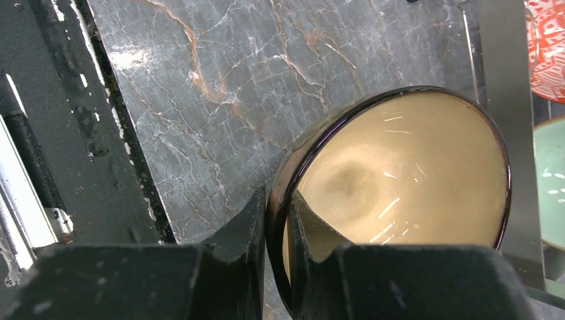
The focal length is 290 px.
How much distance lies between the tabletop located at (220, 67) and the tan bowl located at (399, 174), point to point? Tell me briefly. Answer: roughly 13.2 centimeters
How much distance lies between the spot at (536, 35) and the spot at (562, 105), point to point? Tell me briefly. Answer: roughly 6.8 centimeters
How much distance lies between the spot at (538, 96) and the spot at (114, 173), point to point? Tell me briefly. Answer: roughly 34.9 centimeters
How much distance lies between the spot at (379, 203) and the spot at (179, 33), point to point? Tell me briefly. Answer: roughly 16.4 centimeters
Depth reading at the tan bowl located at (399, 174)? Tell me briefly. Answer: Roughly 17.7 centimeters from the viewpoint.
How far does the tabletop located at (220, 67) lie from the point of view of this shot? Tell me briefly. Answer: Estimated at 18.6 centimeters.
Which of the spot at (562, 105) and the spot at (179, 33) is at the front, depth-wise? Tell me briefly. Answer: The spot at (179, 33) is closest.
How far is the spot at (200, 185) from where the picture was taken? Tell me briefly. Answer: Its depth is about 18.5 centimeters.
